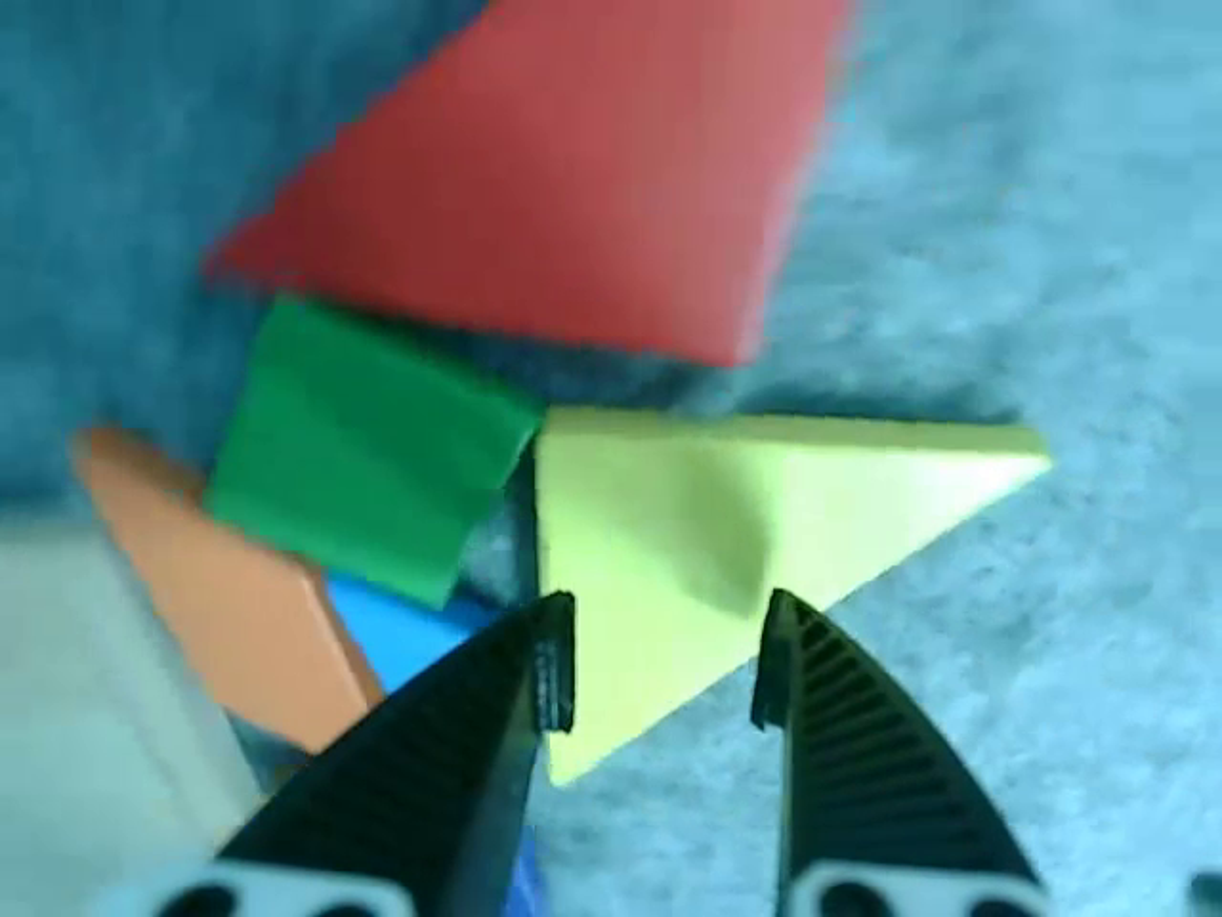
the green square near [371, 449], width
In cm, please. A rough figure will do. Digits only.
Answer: 4
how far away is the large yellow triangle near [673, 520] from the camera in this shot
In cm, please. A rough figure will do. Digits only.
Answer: 12
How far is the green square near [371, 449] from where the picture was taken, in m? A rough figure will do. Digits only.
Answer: 0.12
